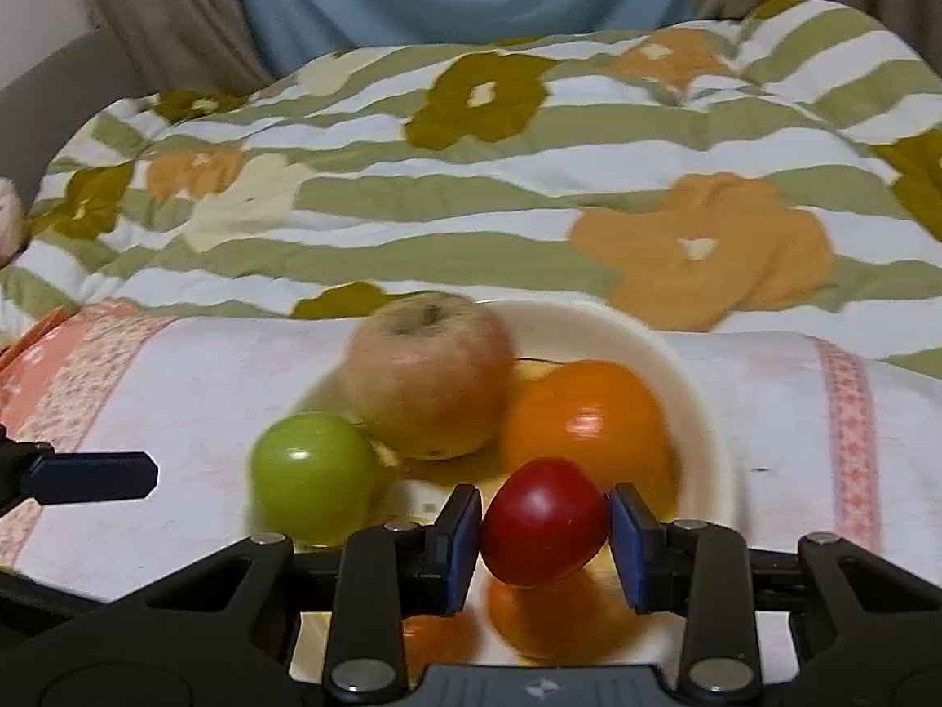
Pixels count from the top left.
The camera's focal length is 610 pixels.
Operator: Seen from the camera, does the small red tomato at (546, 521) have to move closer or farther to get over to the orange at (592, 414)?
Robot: farther
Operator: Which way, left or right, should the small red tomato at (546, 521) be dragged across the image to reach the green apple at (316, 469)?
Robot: left
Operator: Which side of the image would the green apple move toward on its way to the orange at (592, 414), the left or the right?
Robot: right
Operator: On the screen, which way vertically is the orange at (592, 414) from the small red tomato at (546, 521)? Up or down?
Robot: up
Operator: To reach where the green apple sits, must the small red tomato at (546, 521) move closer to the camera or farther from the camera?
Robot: farther
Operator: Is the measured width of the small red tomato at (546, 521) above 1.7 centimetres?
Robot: Yes.
